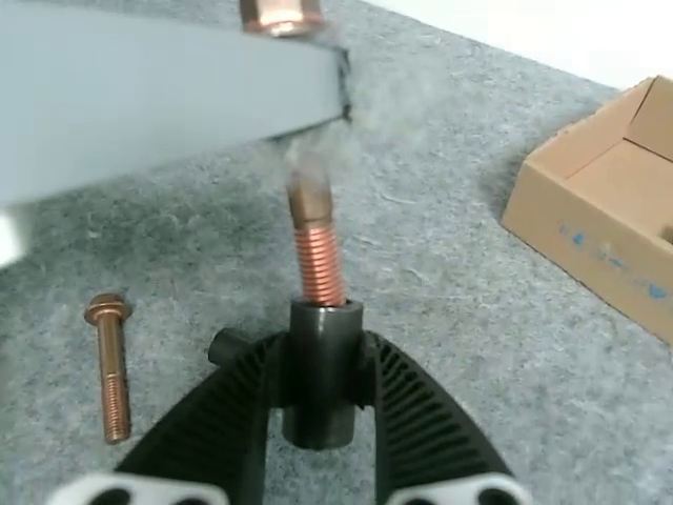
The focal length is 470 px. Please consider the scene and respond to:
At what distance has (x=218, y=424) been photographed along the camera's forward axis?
89mm

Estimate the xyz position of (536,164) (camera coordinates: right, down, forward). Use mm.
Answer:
(102, -48, 257)

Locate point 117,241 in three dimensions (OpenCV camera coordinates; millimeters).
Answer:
(-137, -7, 282)

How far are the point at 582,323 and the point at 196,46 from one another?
0.24m

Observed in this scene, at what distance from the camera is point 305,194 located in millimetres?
114

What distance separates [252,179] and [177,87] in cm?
25.3

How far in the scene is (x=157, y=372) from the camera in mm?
227

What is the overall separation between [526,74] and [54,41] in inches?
17.26

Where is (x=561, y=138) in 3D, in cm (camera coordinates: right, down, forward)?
(12.4, -6.7, 27.9)

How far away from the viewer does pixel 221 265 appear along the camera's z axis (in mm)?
271

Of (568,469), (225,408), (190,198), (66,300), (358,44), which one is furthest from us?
(358,44)

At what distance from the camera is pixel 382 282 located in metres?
0.26

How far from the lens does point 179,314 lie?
24.9 cm

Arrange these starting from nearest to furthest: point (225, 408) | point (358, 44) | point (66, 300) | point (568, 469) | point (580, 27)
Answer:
point (225, 408) → point (568, 469) → point (66, 300) → point (580, 27) → point (358, 44)

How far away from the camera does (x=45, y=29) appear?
6.0cm

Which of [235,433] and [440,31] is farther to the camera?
[440,31]

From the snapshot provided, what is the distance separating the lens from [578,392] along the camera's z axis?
22.2 centimetres

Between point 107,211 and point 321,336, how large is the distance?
238 mm

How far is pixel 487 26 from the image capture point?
1.493 feet

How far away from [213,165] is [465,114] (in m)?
0.20

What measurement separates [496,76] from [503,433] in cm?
32.7

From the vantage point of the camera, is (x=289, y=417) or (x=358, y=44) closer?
(x=289, y=417)
